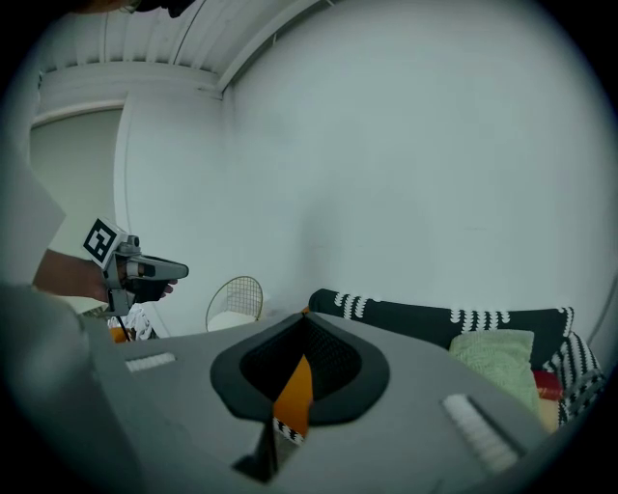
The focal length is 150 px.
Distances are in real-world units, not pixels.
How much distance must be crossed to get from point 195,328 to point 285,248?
49.64 inches

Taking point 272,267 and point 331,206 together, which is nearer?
point 331,206

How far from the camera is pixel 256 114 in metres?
0.98

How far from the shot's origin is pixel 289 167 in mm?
948

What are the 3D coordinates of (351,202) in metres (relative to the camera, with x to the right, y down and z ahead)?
(0.244, -0.234, 0.779)

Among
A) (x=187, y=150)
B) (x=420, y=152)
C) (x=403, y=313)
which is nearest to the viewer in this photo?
(x=420, y=152)

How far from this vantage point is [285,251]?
115.0cm

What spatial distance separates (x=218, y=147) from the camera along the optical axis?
1.21 meters

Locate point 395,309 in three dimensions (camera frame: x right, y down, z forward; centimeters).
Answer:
(50.7, 38.0, 73.5)

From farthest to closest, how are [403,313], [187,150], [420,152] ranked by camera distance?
[187,150]
[403,313]
[420,152]

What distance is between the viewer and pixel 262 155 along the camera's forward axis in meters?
1.05

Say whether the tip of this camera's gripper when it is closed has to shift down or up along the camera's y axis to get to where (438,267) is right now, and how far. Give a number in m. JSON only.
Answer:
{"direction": "down", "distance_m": 0.065}

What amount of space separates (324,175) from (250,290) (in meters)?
1.21

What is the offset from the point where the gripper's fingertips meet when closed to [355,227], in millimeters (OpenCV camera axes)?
(278, -149, 697)

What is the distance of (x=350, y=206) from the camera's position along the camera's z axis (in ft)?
2.60

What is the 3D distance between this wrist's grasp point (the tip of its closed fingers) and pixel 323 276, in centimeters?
93.0

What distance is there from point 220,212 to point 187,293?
850 millimetres

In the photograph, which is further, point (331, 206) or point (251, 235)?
point (251, 235)

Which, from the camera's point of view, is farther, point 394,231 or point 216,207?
point 216,207

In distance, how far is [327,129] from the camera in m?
0.73

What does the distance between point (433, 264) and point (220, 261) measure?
65.86 inches

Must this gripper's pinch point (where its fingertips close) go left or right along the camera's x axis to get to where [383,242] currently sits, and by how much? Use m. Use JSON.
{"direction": "right", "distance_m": 0.412}

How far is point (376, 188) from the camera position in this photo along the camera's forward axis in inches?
26.93

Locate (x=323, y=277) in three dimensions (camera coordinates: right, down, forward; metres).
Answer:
(0.105, 0.237, 1.016)

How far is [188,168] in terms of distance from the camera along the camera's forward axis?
1.05 metres

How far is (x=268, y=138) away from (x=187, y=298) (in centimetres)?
159.0

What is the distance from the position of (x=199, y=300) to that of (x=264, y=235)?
923 mm
